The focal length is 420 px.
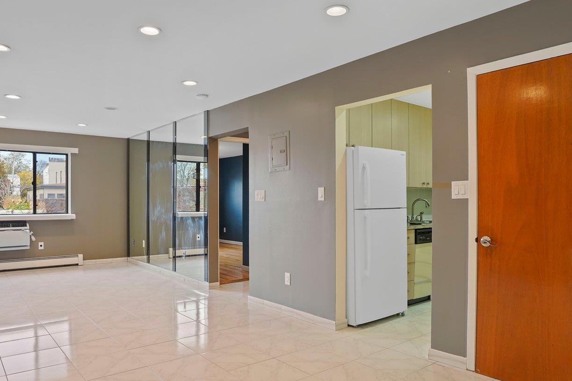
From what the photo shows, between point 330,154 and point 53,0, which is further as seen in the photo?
point 330,154

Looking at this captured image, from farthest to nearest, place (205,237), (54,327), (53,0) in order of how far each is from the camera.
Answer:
(205,237), (54,327), (53,0)

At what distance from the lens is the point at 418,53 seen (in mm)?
3241

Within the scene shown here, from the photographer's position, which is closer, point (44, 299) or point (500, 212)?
point (500, 212)

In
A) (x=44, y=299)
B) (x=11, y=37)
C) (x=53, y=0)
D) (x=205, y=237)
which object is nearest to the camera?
(x=53, y=0)

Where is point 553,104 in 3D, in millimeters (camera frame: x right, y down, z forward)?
(1572, -507, 2555)

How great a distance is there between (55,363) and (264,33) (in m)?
2.84

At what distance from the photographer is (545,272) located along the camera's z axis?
8.40 feet

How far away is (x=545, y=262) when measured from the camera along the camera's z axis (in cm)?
256

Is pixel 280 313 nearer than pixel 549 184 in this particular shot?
No

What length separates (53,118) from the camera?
6160mm

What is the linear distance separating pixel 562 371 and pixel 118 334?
10.8 feet

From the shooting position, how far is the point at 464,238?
296 cm

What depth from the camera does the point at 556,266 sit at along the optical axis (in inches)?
99.2

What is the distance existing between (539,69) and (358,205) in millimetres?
1800

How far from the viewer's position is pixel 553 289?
2.52 metres

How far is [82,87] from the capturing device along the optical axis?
4480 millimetres

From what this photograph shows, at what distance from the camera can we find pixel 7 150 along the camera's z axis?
6936 millimetres

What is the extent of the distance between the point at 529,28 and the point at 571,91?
49cm

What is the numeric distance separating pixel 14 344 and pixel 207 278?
264 cm

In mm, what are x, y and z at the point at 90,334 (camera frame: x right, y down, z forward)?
(-1724, 1271, 3573)

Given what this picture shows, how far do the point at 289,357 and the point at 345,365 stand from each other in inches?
16.4

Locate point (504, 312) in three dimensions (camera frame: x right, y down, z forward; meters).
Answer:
(1.40, 0.78, 2.73)
